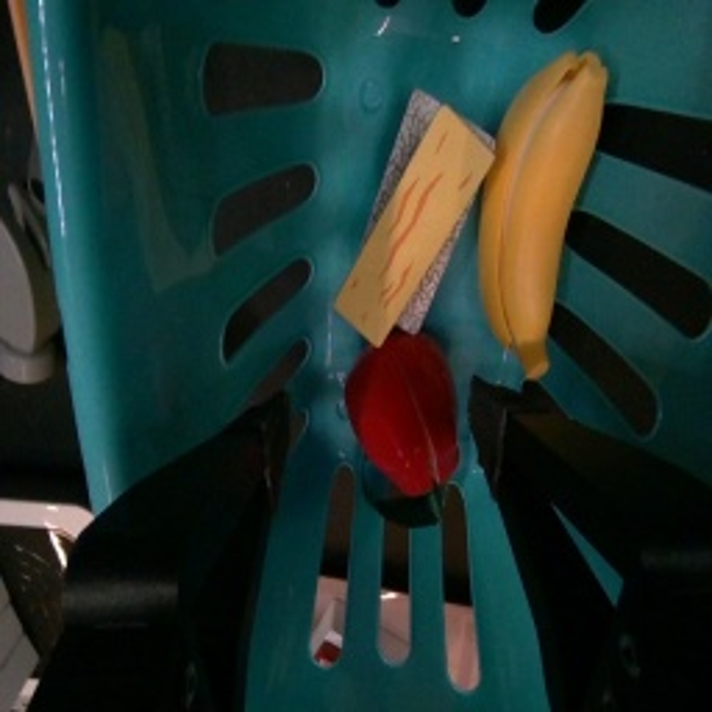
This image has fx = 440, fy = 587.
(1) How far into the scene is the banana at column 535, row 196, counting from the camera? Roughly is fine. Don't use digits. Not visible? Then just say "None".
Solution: One hundred sixty-three millimetres.
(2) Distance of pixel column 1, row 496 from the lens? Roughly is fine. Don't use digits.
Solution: Two hundred fifty millimetres.
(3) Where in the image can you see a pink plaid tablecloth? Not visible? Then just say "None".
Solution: None
